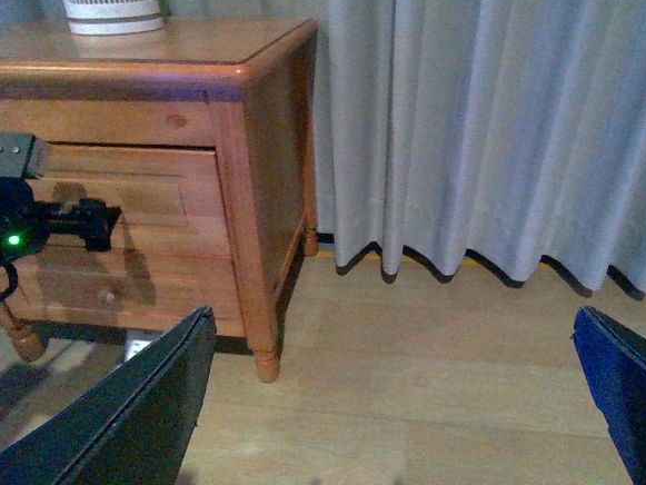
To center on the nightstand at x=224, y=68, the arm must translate left.
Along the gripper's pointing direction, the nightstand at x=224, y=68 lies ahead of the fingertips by 37.4 cm.
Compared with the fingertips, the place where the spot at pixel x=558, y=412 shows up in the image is lower.
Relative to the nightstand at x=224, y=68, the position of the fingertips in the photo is lower.
